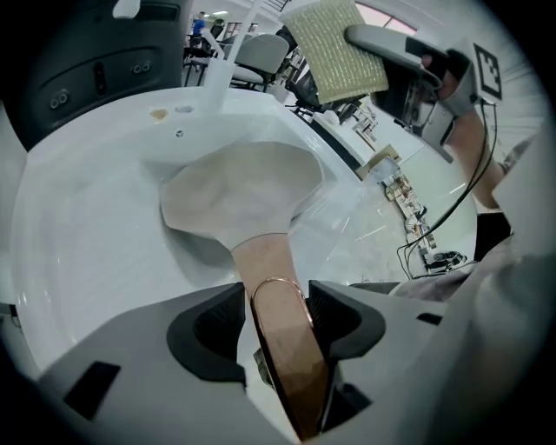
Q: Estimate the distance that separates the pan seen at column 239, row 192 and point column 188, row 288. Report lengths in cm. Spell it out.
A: Twenty-five centimetres.
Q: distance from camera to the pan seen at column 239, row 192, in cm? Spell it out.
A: Thirty-two centimetres.
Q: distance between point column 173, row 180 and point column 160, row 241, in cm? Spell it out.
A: Nineteen centimetres.
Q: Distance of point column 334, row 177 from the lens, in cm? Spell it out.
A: Thirty-one centimetres.
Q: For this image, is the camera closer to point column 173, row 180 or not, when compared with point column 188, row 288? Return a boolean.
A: False
